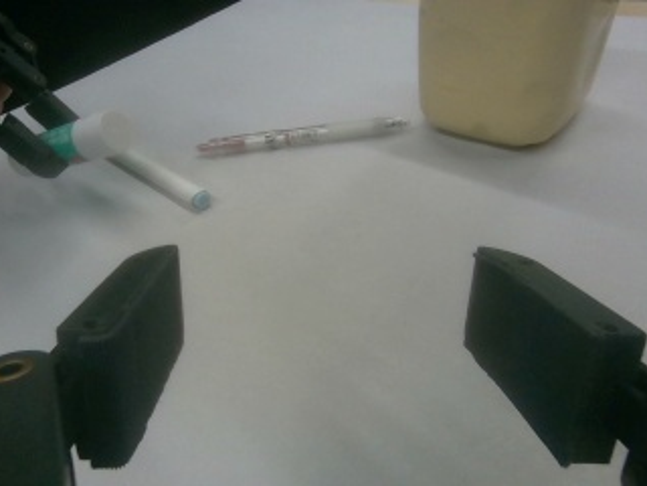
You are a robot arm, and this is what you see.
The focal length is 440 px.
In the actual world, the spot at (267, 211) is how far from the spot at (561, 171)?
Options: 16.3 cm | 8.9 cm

16.3 cm

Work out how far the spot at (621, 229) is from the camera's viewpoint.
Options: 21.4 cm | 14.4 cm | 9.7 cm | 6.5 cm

21.4 cm

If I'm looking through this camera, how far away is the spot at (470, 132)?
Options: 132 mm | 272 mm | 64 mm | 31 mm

272 mm

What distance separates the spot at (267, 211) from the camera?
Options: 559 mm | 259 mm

259 mm

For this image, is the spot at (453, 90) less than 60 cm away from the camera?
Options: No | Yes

Yes

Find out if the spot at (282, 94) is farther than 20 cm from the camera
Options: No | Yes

Yes

